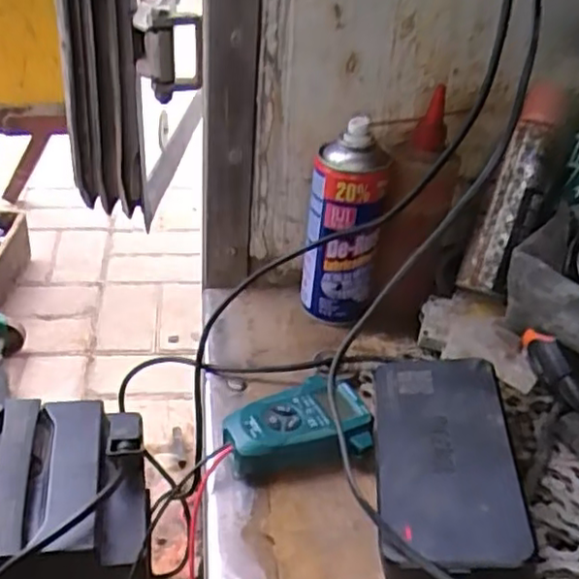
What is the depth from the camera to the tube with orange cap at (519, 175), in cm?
56.4
